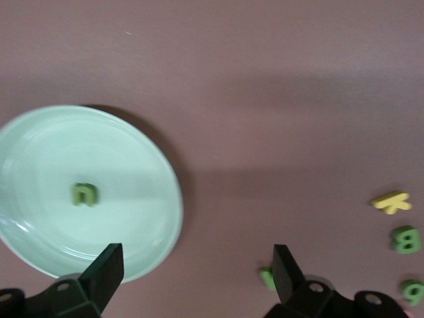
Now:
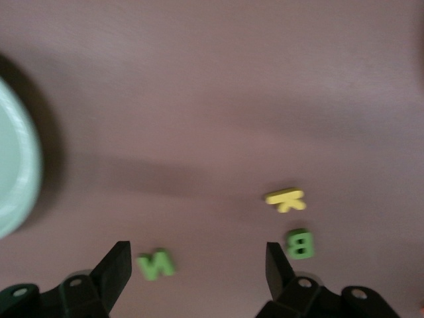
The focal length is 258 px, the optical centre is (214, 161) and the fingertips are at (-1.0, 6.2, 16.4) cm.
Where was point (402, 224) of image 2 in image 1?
out of view
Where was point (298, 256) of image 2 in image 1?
[405, 251]
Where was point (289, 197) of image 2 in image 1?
[396, 200]
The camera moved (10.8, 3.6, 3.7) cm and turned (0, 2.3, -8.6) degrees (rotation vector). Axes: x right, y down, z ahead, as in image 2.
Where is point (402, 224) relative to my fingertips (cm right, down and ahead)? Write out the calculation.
In image 1: out of view, so can't triangulate
Depth by eye ≈ 26.7 cm
Right of the camera ≈ 19.8 cm
Down from the camera ≈ 6.6 cm
Offset = (right, down, depth) - fingertips = (19.8, 6.6, 26.7) - (-1.0, 6.2, 16.4) = (20.8, 0.4, 10.3) cm
Between the fingers? no
